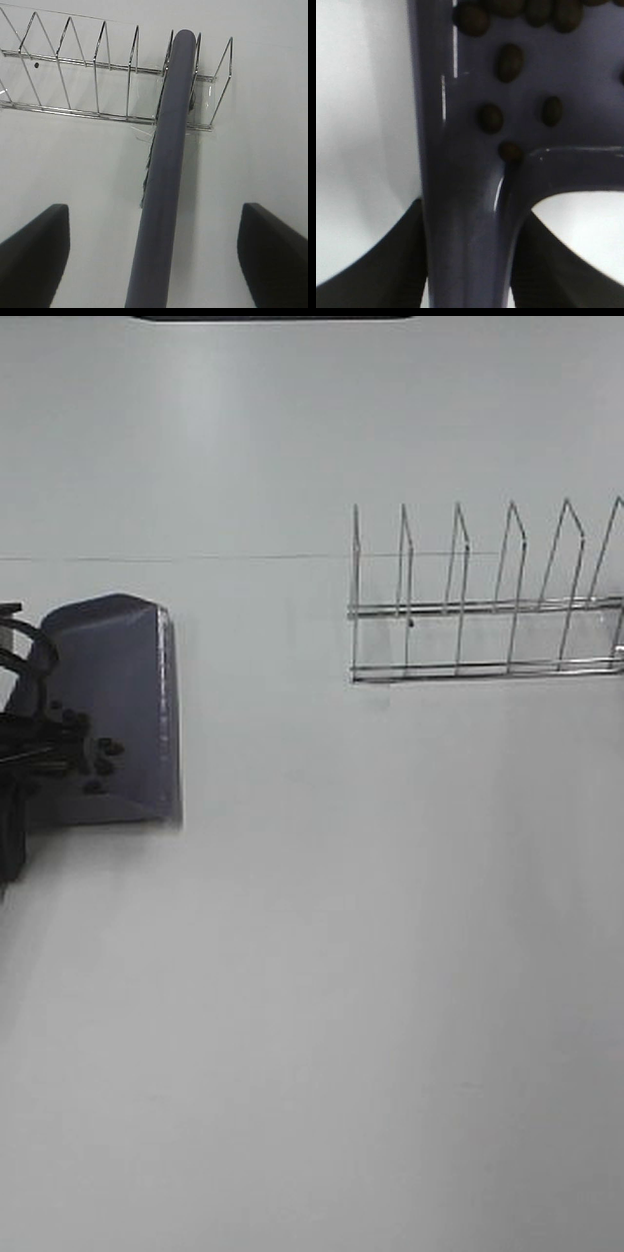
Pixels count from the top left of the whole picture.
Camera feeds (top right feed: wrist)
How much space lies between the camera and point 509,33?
0.097 m

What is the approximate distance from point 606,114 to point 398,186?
0.279ft

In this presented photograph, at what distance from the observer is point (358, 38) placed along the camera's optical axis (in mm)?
102

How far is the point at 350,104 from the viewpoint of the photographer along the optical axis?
0.369ft

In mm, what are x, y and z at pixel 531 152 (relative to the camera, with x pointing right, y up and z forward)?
(23, 1, 118)

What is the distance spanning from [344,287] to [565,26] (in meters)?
0.090

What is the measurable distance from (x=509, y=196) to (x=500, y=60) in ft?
0.174

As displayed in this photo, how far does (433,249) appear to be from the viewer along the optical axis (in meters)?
0.130

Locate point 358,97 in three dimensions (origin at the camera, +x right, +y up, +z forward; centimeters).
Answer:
(-3.9, 2.0, 11.2)

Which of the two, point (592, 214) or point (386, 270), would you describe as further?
point (592, 214)

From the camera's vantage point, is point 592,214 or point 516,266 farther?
point 592,214

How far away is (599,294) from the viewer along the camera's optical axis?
2.57 inches

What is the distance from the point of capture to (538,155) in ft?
0.391

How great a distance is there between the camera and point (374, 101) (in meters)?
0.113

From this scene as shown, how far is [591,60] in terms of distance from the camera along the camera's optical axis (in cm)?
10.2

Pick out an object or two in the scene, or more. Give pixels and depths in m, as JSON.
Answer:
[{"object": "handle", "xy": [467, 224], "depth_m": 0.128}, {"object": "coffee beans", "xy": [509, 60], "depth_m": 0.098}]

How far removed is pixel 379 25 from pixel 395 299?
0.080 m

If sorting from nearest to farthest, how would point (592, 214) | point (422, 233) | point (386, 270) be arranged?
point (386, 270), point (422, 233), point (592, 214)
